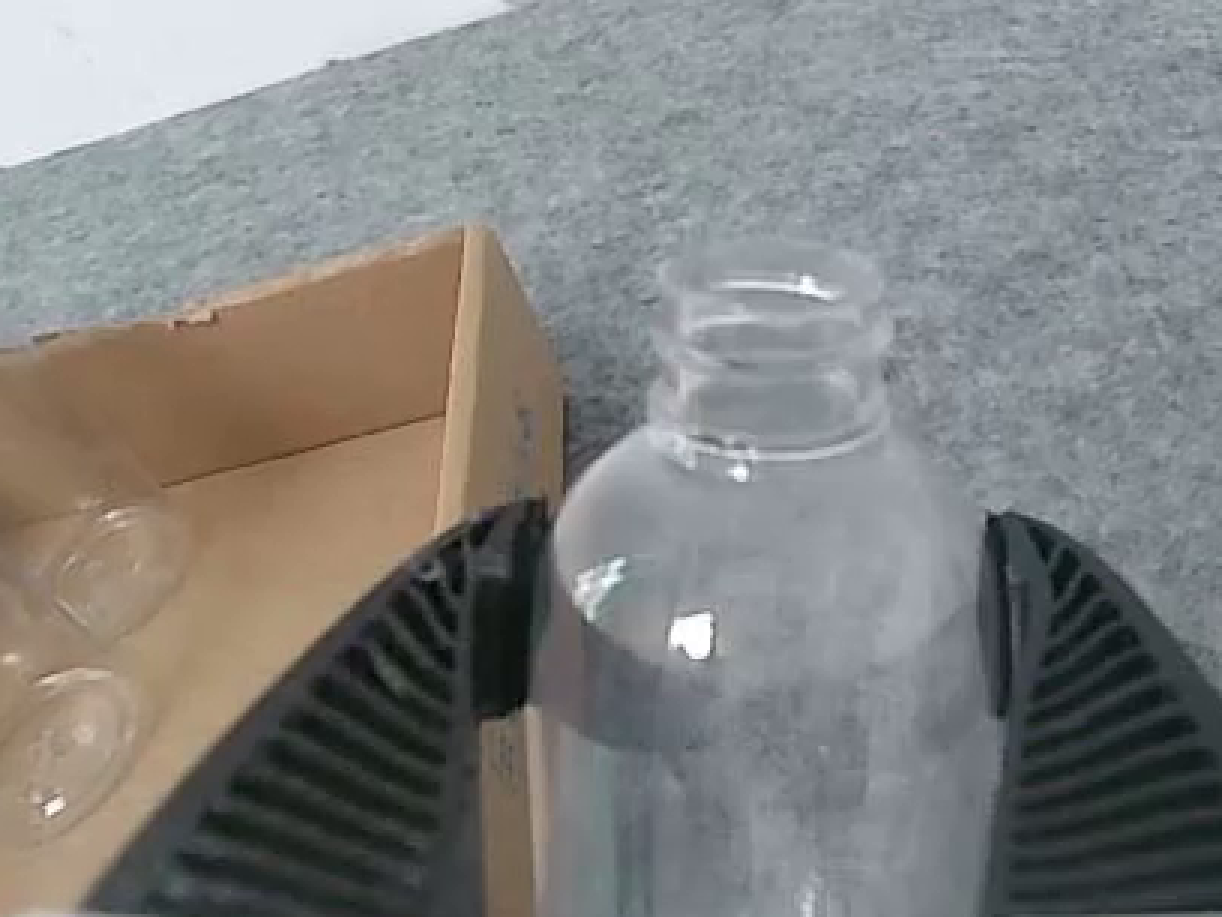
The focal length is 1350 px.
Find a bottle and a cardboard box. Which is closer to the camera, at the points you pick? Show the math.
Bottle: at (762, 687), depth ~ 11.3 cm
Cardboard box: at (333, 415), depth ~ 32.6 cm
Compare the depths: 11.3 < 32.6
Answer: bottle
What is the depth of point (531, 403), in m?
0.29
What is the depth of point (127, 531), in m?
0.32
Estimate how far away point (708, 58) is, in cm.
42.7
